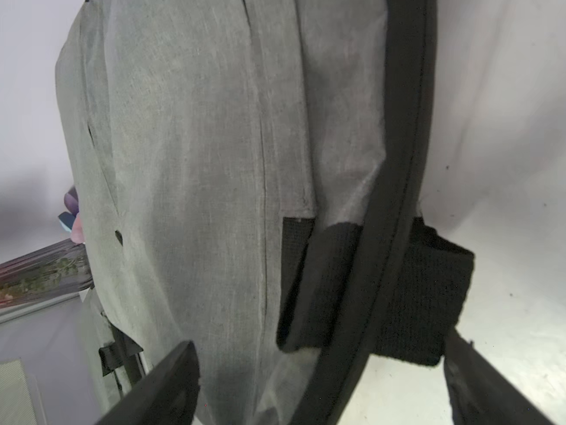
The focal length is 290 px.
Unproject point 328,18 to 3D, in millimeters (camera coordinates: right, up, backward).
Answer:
(16, 63, -97)

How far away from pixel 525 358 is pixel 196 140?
0.179 metres

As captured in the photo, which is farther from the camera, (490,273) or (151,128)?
(151,128)

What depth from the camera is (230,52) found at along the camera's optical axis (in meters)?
0.128

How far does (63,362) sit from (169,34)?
35.89 inches

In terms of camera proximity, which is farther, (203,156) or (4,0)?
(4,0)

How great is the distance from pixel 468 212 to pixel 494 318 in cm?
4.7

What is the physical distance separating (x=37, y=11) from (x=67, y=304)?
702 millimetres

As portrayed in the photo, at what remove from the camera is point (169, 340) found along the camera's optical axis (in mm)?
208

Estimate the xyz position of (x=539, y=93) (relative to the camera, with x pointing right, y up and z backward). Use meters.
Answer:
(0.097, 0.042, -0.097)

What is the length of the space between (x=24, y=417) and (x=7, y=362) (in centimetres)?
10.6

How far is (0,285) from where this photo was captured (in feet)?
1.913

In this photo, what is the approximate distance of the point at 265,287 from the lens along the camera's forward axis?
144mm

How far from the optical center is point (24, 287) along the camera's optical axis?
606 mm

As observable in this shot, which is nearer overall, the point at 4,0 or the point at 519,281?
the point at 519,281

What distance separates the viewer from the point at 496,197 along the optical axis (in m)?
0.115

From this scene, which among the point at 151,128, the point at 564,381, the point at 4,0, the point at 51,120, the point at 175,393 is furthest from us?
the point at 51,120

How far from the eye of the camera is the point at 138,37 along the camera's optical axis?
179 mm

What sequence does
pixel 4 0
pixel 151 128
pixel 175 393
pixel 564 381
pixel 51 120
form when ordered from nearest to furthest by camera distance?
pixel 175 393 < pixel 564 381 < pixel 151 128 < pixel 4 0 < pixel 51 120

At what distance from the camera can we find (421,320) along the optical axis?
8.7 cm

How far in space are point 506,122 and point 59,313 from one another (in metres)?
1.048

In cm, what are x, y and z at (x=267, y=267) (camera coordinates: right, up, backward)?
(-0.6, -2.4, -14.1)

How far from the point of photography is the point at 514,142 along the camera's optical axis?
0.106m
